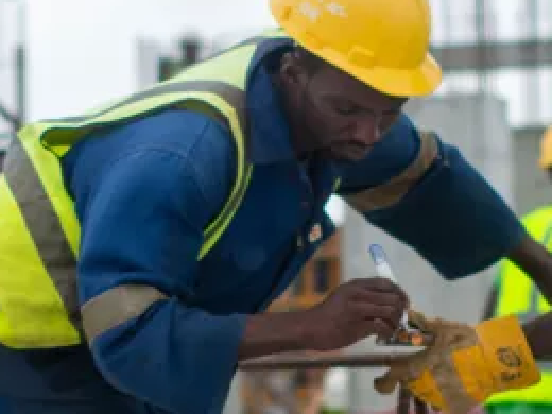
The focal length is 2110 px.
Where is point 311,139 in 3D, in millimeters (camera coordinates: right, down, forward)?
(66, -129, 4019)

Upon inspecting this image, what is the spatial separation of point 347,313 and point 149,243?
1.28ft

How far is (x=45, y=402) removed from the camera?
4.11 metres

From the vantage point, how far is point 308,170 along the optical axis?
164 inches

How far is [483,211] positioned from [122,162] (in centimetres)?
134

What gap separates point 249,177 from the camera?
13.0 feet

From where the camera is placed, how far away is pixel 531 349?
4107 mm

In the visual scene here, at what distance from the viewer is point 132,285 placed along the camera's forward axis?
366 centimetres

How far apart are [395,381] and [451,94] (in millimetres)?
10190

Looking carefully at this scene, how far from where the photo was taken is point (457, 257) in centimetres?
494

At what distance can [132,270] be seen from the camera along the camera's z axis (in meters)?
3.67

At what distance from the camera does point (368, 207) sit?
4.87m

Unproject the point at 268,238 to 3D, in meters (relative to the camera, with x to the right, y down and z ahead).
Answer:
(-0.01, 0.06, 4.09)

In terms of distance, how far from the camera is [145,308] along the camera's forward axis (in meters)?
3.64

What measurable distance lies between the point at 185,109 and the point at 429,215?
1.13 m

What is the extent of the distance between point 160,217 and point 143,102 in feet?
1.14

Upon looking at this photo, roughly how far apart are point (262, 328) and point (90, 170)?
1.51 ft

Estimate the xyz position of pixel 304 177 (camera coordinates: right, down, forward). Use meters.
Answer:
(0.06, -0.06, 4.10)
